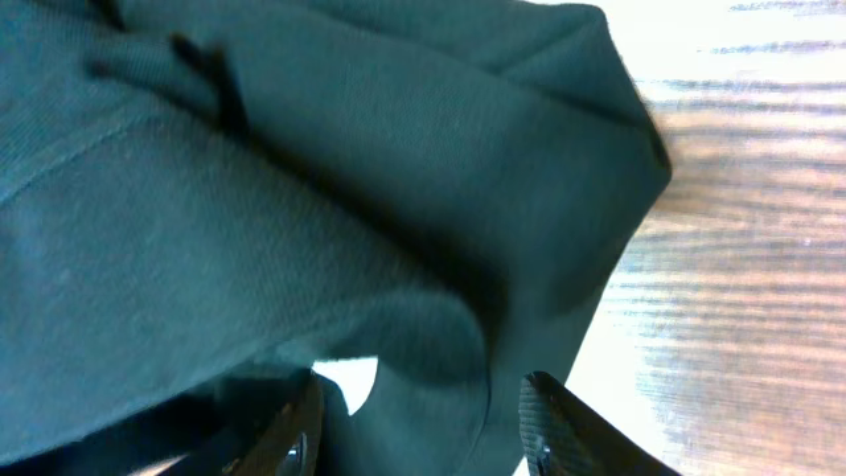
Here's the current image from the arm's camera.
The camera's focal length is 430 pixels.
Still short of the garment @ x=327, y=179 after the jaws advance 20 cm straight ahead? No
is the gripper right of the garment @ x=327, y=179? Yes
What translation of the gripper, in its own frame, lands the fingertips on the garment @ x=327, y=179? Left 3.1 cm / up 2.8 cm / forward 6.8 cm
